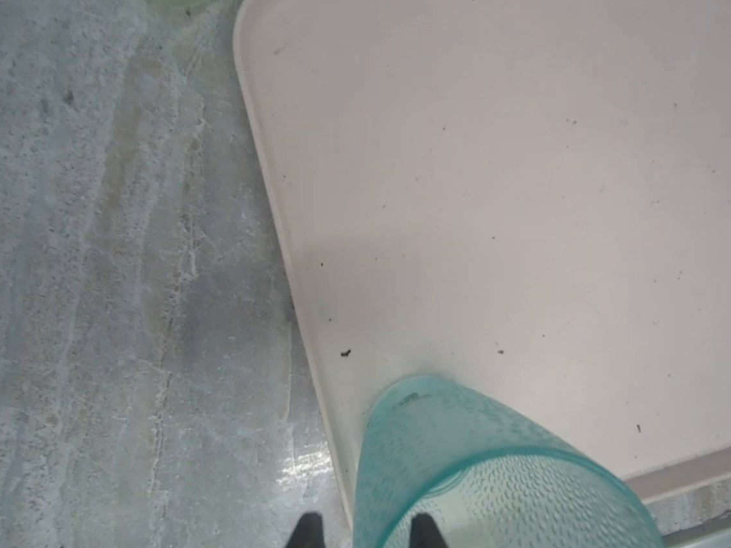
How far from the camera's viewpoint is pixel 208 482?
21.3 centimetres

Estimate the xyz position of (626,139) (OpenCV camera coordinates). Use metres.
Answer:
(0.132, -0.063, 0.219)

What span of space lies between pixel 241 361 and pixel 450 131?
0.15 metres

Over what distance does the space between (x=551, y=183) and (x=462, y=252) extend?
2.19 inches

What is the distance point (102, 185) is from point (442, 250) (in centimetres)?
16.3

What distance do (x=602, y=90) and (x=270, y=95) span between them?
0.16 m

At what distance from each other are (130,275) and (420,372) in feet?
0.48

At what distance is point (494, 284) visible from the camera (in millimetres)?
216

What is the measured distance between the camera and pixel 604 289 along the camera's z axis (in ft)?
0.72

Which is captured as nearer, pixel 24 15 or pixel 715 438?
pixel 24 15

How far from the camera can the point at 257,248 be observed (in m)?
0.21

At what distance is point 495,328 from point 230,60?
6.92 inches

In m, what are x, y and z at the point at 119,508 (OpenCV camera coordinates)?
(-0.120, 0.108, 0.211)

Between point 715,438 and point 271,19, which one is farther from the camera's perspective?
point 715,438

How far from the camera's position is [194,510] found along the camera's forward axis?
0.21 meters

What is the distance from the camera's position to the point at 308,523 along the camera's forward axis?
0.09 metres

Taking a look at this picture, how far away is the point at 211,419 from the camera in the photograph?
212mm

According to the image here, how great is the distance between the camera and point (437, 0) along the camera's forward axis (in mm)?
211

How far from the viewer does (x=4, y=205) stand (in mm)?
203

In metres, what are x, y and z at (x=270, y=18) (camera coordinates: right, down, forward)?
(-0.044, -0.110, 0.204)
